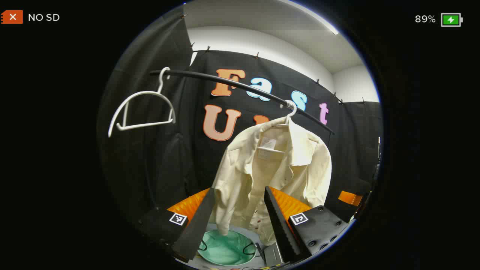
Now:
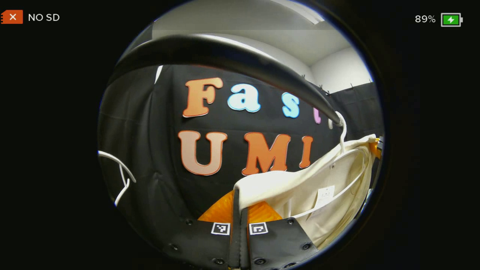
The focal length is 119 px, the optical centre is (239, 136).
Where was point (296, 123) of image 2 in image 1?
[299, 117]
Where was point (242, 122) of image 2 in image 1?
[255, 107]
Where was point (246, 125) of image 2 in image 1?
[257, 109]
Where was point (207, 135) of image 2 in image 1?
[227, 111]
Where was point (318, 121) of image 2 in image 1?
[323, 123]
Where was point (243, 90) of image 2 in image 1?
[260, 83]
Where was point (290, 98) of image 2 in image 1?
[299, 96]
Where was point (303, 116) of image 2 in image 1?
[308, 113]
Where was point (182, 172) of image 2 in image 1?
[200, 135]
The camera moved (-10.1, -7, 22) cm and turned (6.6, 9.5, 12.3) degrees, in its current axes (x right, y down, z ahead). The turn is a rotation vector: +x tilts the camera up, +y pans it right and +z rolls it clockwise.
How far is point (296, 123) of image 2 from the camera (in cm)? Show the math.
In image 1: (299, 117)
Lens distortion: too large to triangulate
Depth ≈ 83.1 cm
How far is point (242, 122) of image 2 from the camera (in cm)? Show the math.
In image 1: (255, 107)
Lens distortion: too large to triangulate
Depth ≈ 72.2 cm
